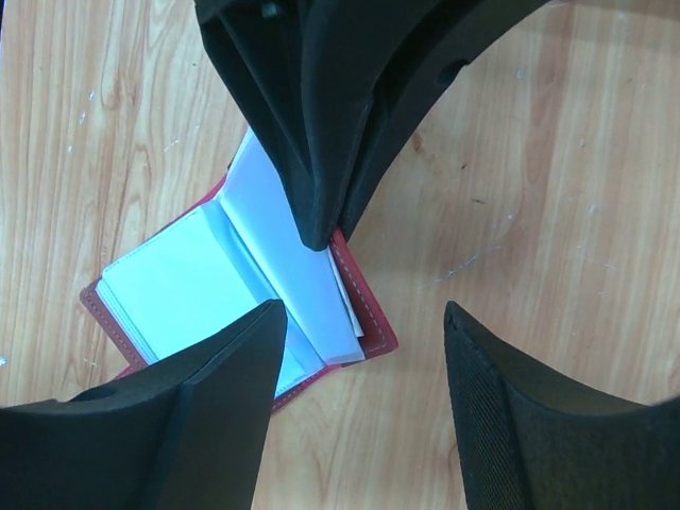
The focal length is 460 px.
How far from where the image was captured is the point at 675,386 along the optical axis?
216mm

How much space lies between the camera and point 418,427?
227 millimetres

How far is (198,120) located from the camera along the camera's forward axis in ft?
0.746

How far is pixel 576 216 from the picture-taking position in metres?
0.216

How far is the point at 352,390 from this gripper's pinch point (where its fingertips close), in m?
0.093

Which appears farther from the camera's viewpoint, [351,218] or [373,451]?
[373,451]

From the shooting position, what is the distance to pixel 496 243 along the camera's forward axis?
0.219m

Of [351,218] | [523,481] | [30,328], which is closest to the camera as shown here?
[523,481]

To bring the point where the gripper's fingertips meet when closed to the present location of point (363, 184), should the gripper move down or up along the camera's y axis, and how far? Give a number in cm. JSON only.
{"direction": "up", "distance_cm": 4.0}

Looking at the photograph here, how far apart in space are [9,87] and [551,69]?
10.39 inches

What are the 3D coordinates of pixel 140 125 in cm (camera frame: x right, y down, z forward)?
(-9.6, -6.3, 22.9)

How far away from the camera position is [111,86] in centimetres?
23.0

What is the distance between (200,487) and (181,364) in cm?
2.3

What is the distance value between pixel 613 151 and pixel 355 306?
0.155 metres

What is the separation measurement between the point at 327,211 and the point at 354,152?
1.04 inches

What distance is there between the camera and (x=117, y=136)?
0.231 m

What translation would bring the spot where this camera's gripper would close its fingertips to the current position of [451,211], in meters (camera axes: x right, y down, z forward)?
(0.048, -0.040, 0.071)

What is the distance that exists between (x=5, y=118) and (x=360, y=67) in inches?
8.80

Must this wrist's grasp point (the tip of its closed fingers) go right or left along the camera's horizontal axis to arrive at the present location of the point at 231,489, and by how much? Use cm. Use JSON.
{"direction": "left", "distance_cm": 3.0}

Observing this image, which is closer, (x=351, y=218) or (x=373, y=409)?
(x=351, y=218)

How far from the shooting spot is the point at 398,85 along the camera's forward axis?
0.104m

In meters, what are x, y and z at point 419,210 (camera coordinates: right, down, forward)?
(0.039, -0.022, 0.221)

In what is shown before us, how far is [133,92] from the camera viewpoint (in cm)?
22.9

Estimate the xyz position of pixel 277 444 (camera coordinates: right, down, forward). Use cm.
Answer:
(-3.1, 9.5, 23.3)

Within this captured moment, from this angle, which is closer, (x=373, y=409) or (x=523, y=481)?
(x=523, y=481)

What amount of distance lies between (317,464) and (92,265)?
149mm

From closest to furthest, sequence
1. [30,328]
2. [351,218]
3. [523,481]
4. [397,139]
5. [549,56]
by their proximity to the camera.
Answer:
[523,481]
[397,139]
[351,218]
[549,56]
[30,328]
